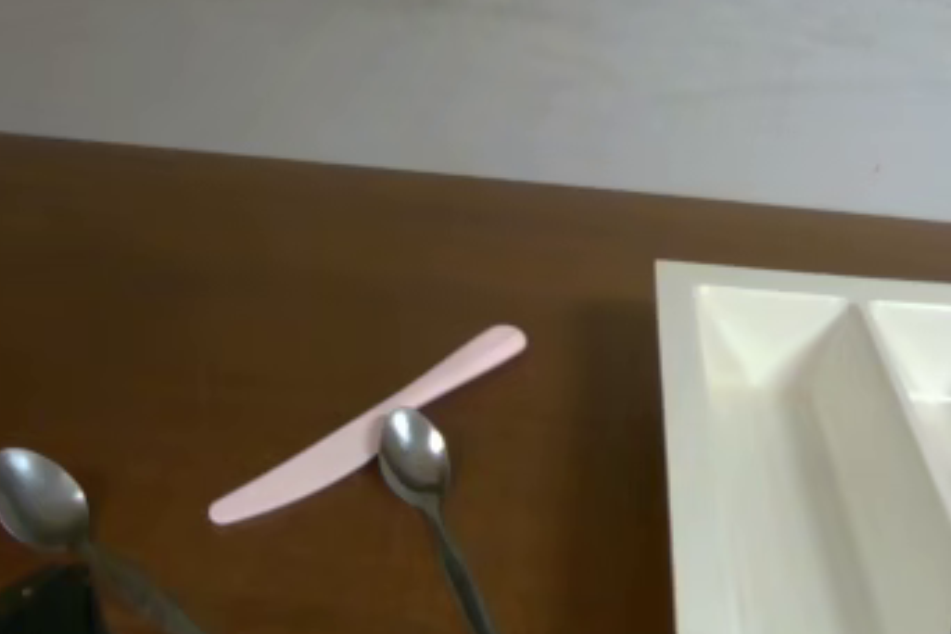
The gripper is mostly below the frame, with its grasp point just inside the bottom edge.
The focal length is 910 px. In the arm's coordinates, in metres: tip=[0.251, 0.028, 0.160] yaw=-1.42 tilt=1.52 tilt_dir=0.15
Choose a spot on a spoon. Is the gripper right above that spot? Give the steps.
Spoon: at (37, 493)
Where the gripper would land: below the picture
Gap right in the picture ≈ -0.170 m
Gap up in the picture ≈ 0.177 m
Picture right, in the arm's axes = (cos(yaw), sin(yaw)) = (cos(-1.42), sin(-1.42)) = (0.150, -0.989)
Picture up, in the arm's axes = (-sin(yaw), cos(yaw)) = (0.989, 0.150)
Move = gap right × picture right + gap up × picture up = -0.170 × (0.150, -0.989) + 0.177 × (0.989, 0.150) = (0.150, 0.195) m
Target = tip + move = (0.251, 0.028) + (0.150, 0.195) = (0.401, 0.223) m
Length of the move = √(0.150² + 0.195²) = 0.246 m
Lined up (within 0.02 m)? 0.246 ≥ 0.02, so no
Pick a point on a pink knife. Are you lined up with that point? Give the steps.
Pink knife: at (346, 449)
Where the gripper would land: below the picture
Gap right in the picture ≈ -0.071 m
Gap up in the picture ≈ 0.226 m
Picture right, in the arm's axes = (cos(yaw), sin(yaw)) = (cos(-1.42), sin(-1.42)) = (0.150, -0.989)
Picture up, in the arm's axes = (-sin(yaw), cos(yaw)) = (0.989, 0.150)
Move = gap right × picture right + gap up × picture up = -0.071 × (0.150, -0.989) + 0.226 × (0.989, 0.150) = (0.213, 0.104) m
Target = tip + move = (0.251, 0.028) + (0.213, 0.104) = (0.464, 0.132) m
Length of the move = √(0.213² + 0.104²) = 0.237 m
Lined up (within 0.02 m)? 0.237 ≥ 0.02, so no
